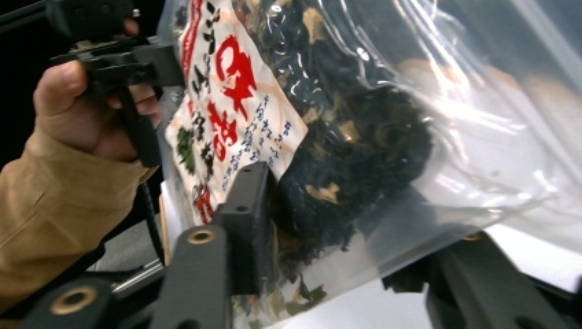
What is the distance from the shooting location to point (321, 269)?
0.365 ft

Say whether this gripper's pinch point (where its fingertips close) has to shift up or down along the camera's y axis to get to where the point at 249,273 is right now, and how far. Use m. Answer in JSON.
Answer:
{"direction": "down", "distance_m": 0.022}

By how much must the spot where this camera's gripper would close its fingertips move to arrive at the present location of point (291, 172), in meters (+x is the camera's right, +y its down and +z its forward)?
(-0.008, -0.004, 0.001)

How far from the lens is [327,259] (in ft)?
0.36

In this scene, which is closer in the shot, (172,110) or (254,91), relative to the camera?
(254,91)

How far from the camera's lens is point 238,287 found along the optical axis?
77 mm

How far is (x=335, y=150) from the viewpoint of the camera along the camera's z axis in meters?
0.10

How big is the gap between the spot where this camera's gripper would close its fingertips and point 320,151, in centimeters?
1.3

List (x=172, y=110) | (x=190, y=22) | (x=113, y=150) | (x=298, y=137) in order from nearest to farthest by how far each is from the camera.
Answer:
(x=298, y=137), (x=190, y=22), (x=172, y=110), (x=113, y=150)

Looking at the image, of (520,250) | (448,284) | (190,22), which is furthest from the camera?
(520,250)

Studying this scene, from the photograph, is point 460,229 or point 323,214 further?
point 323,214

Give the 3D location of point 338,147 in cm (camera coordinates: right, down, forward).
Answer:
(1.6, -0.6, 10.0)

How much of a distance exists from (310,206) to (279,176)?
1.8 cm

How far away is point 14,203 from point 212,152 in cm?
24.7

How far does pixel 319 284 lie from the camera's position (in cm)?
11.2

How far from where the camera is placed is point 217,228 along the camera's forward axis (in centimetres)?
7.3

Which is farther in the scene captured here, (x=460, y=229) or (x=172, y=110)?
(x=172, y=110)

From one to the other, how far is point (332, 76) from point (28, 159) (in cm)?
29.9

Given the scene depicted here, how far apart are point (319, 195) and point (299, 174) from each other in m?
0.01

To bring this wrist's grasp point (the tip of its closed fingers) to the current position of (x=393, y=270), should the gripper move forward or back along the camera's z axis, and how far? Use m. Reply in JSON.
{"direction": "back", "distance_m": 0.040}

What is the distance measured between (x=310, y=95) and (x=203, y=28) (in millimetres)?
83

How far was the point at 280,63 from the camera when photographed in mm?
118

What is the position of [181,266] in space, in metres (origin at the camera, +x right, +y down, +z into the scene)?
(-0.022, 0.021, 0.061)

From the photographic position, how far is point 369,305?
0.798ft

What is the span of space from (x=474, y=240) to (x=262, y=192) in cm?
5.5

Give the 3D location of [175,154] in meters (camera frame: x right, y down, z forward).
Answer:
(-0.076, -0.007, 0.196)

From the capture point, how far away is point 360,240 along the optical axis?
3.93 inches
